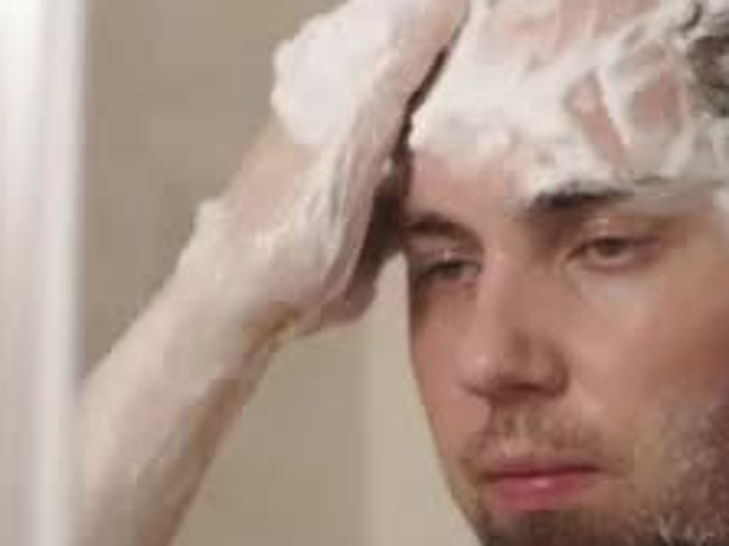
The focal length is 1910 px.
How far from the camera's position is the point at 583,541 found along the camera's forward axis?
33.1 inches

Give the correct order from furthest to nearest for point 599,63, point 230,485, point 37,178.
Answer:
point 230,485 > point 599,63 > point 37,178

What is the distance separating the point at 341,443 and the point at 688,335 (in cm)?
32

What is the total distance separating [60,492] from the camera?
2.29 ft

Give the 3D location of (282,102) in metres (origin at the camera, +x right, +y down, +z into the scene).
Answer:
(-0.04, -0.08, 0.89)

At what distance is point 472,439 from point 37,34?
29 centimetres

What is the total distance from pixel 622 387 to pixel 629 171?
0.31 feet

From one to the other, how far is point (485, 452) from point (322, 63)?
0.64 ft

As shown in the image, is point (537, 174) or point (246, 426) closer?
point (537, 174)

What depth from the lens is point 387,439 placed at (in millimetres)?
1084

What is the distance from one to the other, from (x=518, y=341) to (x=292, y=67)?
0.56ft

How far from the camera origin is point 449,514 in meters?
1.04

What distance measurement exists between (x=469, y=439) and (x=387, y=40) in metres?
0.19

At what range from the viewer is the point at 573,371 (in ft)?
2.76

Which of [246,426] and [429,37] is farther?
[246,426]

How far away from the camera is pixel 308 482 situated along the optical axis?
43.1 inches

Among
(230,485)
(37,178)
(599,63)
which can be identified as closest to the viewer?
(37,178)

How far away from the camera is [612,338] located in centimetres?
83

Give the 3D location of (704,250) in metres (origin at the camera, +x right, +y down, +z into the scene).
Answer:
(0.15, -0.01, 0.82)

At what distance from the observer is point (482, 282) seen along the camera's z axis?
0.86m

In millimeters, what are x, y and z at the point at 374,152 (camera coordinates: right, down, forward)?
(5, -55, 868)

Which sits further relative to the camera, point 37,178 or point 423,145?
point 423,145

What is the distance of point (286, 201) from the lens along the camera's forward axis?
87 centimetres
